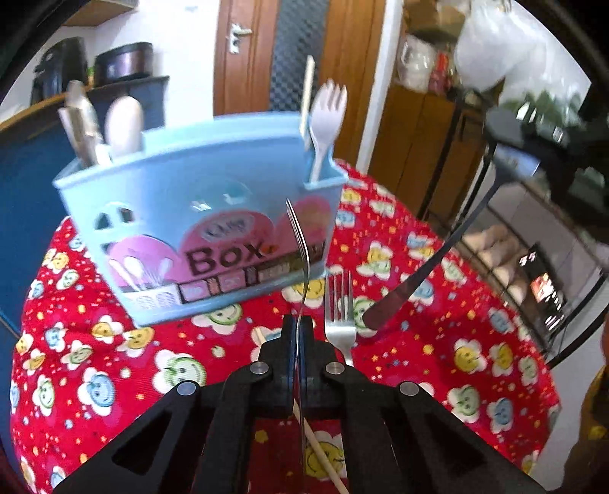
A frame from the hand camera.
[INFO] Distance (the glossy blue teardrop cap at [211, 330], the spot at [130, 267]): not in frame
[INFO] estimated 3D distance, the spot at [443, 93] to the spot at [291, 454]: 115 cm
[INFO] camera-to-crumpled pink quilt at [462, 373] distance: no crumpled pink quilt in this image
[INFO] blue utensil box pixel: [182, 198]
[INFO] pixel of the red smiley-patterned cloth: [437, 342]
